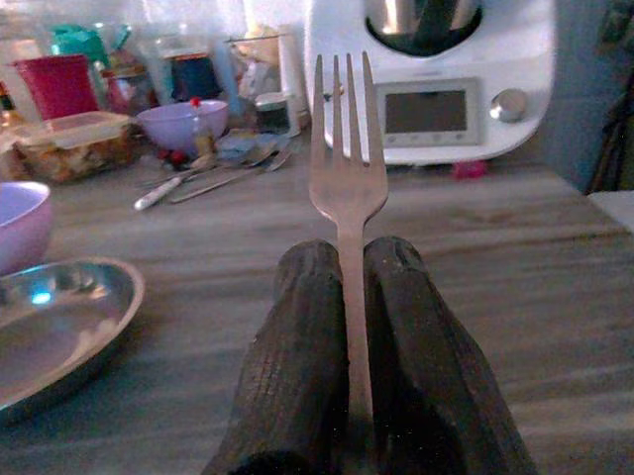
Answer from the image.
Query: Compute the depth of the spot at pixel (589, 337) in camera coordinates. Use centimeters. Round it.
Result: 21
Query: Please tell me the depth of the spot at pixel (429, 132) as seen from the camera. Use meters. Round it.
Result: 0.43
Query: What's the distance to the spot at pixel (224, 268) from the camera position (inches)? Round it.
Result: 12
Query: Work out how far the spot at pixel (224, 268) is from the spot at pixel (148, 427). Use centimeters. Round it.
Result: 13
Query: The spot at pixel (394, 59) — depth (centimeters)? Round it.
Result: 46
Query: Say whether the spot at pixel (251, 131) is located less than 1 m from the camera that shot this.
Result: yes
